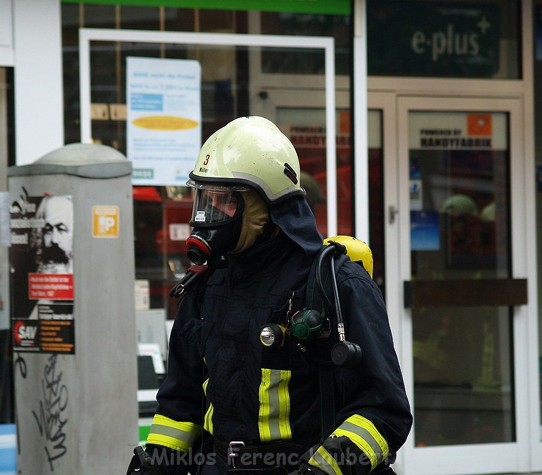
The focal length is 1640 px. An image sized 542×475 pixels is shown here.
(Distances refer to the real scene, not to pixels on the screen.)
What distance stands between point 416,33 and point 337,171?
6.70 feet

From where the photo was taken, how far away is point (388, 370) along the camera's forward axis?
14.6 feet

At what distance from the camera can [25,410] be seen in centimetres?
897

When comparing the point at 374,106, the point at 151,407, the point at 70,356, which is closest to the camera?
the point at 70,356

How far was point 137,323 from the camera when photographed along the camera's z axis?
35.4 ft

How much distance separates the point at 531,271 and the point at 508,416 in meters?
1.17

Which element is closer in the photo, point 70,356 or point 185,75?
point 70,356

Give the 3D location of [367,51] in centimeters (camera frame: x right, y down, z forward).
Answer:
(72, -140, 1234)

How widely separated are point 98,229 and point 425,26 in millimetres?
4608

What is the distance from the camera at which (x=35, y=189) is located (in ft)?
28.8

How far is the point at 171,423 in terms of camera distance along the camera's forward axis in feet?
17.2

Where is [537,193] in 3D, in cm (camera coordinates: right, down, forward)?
(209, -34, 1288)

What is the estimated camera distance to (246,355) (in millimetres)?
4699

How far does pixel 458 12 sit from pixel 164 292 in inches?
135

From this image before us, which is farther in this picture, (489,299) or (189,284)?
(489,299)

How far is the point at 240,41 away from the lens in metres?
10.6

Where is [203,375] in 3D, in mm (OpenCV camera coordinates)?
(-212, 437, 5191)

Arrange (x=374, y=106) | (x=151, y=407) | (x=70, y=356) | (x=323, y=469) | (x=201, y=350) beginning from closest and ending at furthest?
(x=323, y=469), (x=201, y=350), (x=70, y=356), (x=151, y=407), (x=374, y=106)

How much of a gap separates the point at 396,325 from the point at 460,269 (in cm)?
88

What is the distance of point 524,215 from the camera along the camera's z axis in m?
12.7

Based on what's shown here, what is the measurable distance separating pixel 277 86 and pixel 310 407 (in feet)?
21.3

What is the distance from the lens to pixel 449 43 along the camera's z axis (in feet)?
41.3

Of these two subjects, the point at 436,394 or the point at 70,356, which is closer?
the point at 70,356
